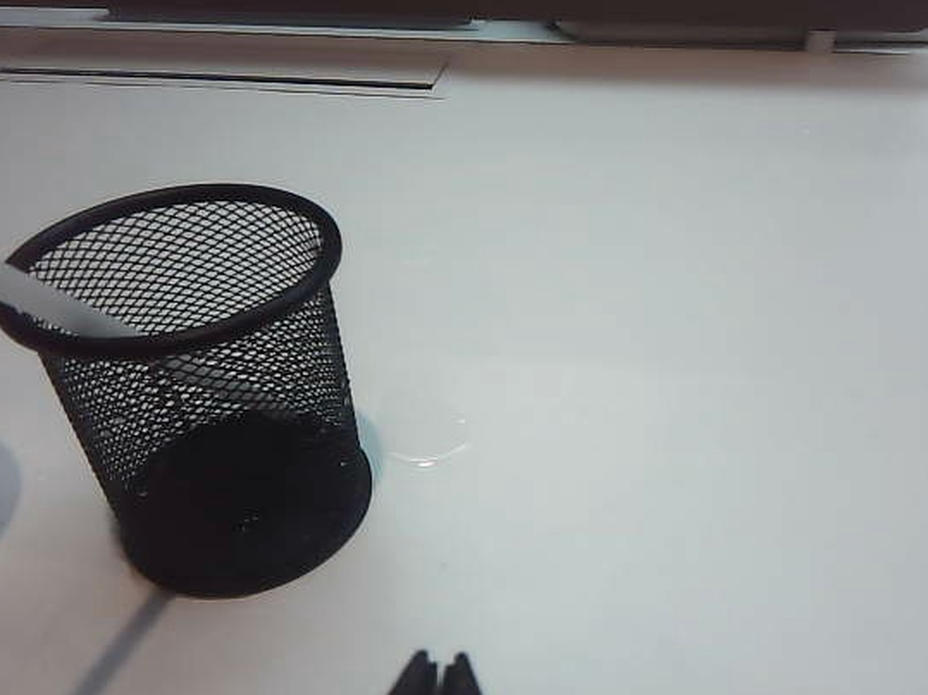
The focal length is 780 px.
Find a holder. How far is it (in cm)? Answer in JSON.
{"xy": [197, 401], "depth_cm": 20.8}
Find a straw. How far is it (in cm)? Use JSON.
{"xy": [23, 300], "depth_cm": 16.8}
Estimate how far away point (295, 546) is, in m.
0.25
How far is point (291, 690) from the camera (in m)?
0.22
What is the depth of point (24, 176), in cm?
49.5
